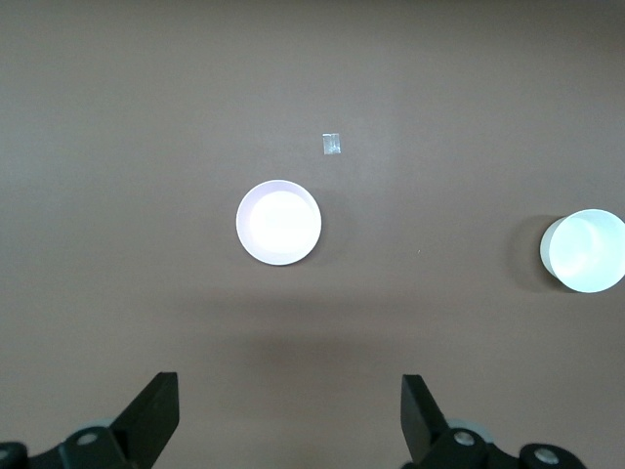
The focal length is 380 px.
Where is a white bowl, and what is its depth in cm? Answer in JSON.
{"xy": [584, 250], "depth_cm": 57.0}
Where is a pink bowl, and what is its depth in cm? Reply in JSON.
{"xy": [278, 222], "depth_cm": 56.6}
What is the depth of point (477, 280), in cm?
57.4
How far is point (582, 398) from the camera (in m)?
0.590
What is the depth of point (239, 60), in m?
0.547
